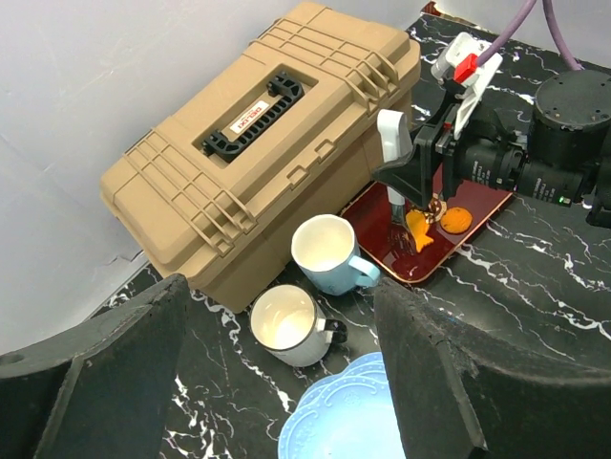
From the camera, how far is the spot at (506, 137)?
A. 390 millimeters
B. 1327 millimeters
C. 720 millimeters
A
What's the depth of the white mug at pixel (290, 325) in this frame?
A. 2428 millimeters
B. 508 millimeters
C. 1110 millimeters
B
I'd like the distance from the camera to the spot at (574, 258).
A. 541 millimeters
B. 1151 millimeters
A
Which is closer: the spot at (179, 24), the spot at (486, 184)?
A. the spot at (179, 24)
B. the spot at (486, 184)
B
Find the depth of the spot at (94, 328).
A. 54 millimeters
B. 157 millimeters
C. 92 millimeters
C
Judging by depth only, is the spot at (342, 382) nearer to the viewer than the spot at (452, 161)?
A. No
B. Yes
B
